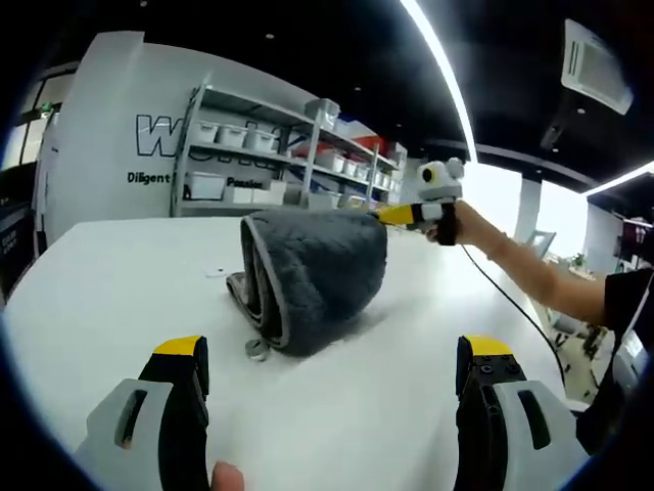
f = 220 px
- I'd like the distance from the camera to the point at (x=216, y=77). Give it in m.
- 1.780 meters
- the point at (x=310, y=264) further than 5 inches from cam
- yes
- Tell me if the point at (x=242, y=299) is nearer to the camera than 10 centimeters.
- no
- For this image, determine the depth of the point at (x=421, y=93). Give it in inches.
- 106.5 inches
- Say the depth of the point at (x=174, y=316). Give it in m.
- 0.200 meters
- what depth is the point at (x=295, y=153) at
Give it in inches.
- 113.6 inches
